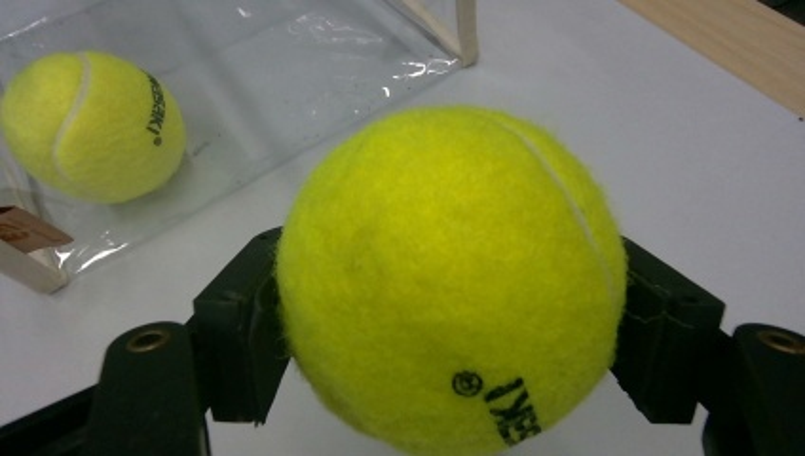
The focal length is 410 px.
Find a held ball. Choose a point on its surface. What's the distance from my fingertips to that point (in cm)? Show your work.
Where the fingertips would meet: at (434, 251), depth ≈ 11.2 cm
Held ball: at (447, 276), depth ≈ 6.0 cm
Ahead = object depth − fingertip depth = 6.0 − 11.2 = -5.2 cm
Right of the fingertips ≈ -0.2 cm
Down from the fingertips ≈ 0.1 cm
Distance = √(ahead² + right² + down²) = √((-5.2)² + (-0.2)² + 0.1²) = 5.2 cm
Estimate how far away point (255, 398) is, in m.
0.071
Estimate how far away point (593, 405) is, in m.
0.155
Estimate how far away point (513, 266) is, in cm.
6.0
